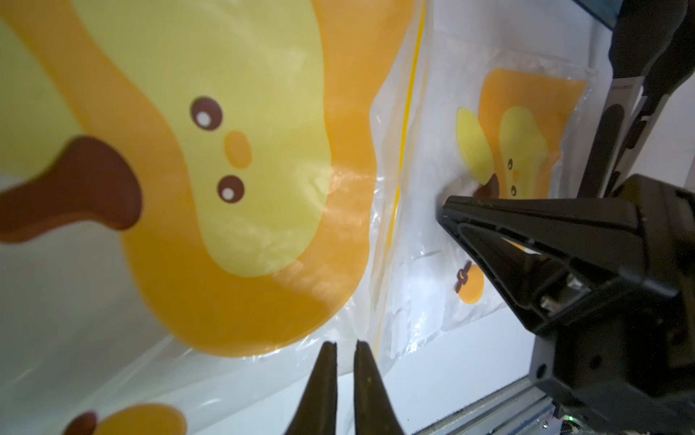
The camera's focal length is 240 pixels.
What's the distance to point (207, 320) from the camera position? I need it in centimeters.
10.1 cm

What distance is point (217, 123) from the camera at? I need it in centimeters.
8.5 cm

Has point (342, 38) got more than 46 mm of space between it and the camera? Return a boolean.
true

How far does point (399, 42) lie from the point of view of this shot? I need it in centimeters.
11.1 cm

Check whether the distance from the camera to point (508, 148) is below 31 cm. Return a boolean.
true

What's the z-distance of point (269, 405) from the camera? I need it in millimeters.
126 mm

